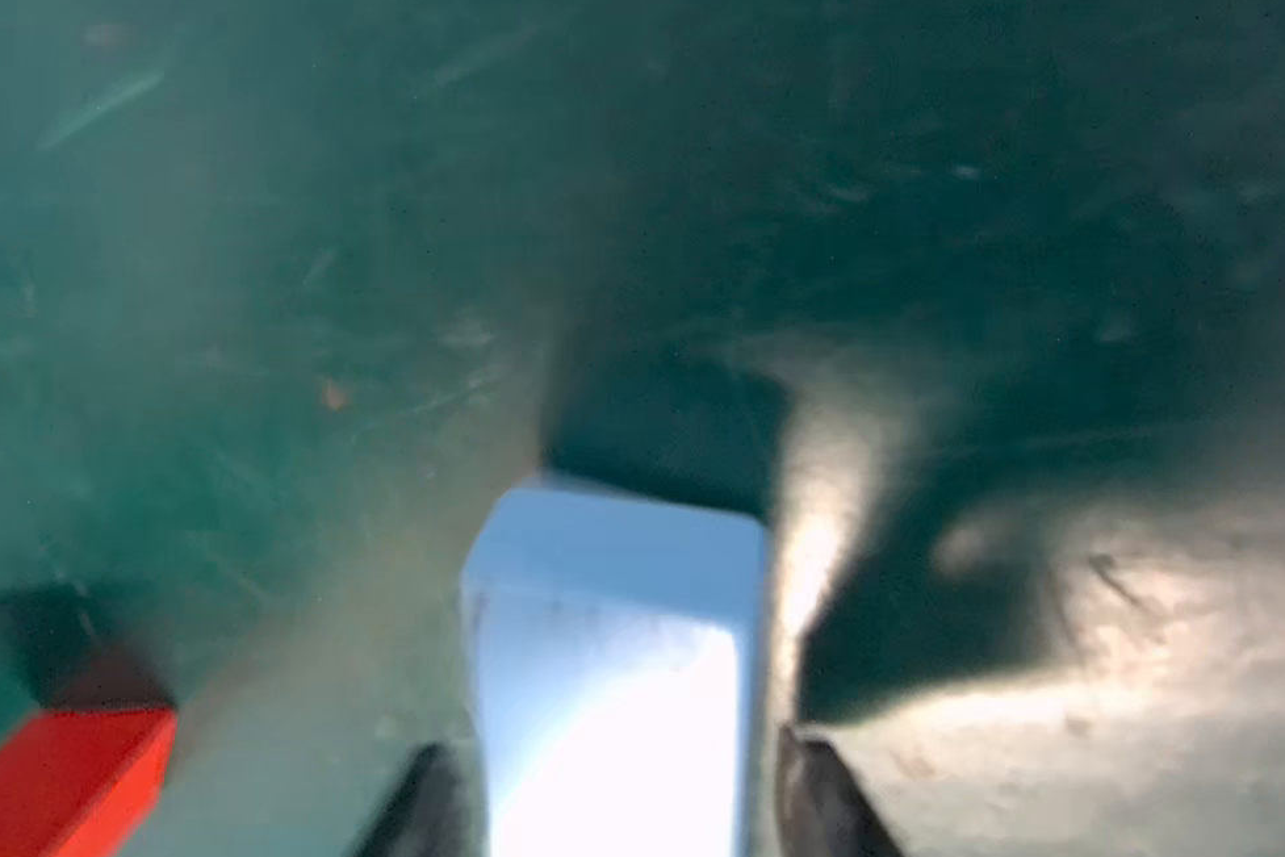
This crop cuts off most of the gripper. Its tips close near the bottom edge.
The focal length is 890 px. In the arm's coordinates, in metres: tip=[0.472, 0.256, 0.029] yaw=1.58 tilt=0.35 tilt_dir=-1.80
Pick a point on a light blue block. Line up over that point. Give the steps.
Light blue block: at (610, 589)
Going straight down, the gripper lands at: (683, 730)
Offset right in the picture ≈ -0.004 m
Offset up in the picture ≈ 0.031 m
Picture right, in the arm's axes = (cos(yaw), sin(yaw)) = (cos(1.58), sin(1.58)) = (-0.009, 1.000)
Picture up, in the arm's axes = (-sin(yaw), cos(yaw)) = (-1.000, -0.009)
Move = offset right * picture right + offset up * picture up = -0.004 * (-0.009, 1.000) + 0.031 * (-1.000, -0.009) = (-0.031, -0.004) m
Goal = tip + move = (0.472, 0.256) + (-0.031, -0.004) = (0.441, 0.252) m
Length of the move = sqrt((-0.031)^2 + (-0.004)^2) = 0.031 m
Lined up before the move (within 0.02 m)? 0.031 >= 0.02, so no
